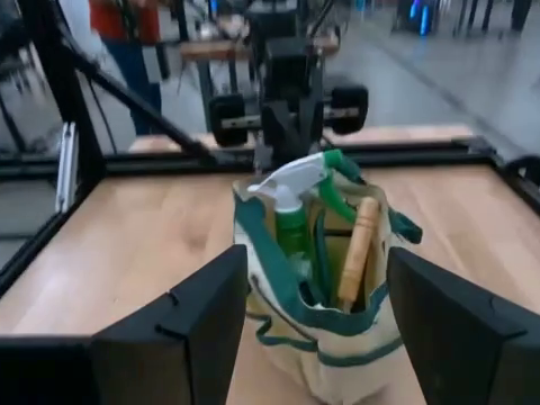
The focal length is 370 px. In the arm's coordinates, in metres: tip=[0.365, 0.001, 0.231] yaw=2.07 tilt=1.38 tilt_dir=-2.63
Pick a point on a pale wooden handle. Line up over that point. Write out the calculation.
Pale wooden handle: at (359, 253)
Spot straight below the gripper: below the picture
Offset right in the picture ≈ 0.044 m
Offset up in the picture ≈ 0.163 m
Picture right, in the arm's axes = (cos(yaw), sin(yaw)) = (cos(2.07), sin(2.07)) = (-0.479, 0.878)
Picture up, in the arm's axes = (-sin(yaw), cos(yaw)) = (-0.878, -0.479)
Move = offset right × picture right + offset up × picture up = 0.044 × (-0.479, 0.878) + 0.163 × (-0.878, -0.479) = (-0.164, -0.039) m
Target = tip + move = (0.365, 0.001) + (-0.164, -0.039) = (0.201, -0.038) m
Length of the move = √((-0.164)² + (-0.039)²) = 0.169 m
Lined up already (within 0.02 m)? 0.169 ≥ 0.02, so no
